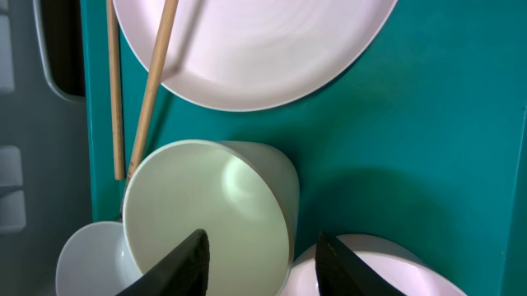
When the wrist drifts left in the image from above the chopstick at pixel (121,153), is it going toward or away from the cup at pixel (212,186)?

away from

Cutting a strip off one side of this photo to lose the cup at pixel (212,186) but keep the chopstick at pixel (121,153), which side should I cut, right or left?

right

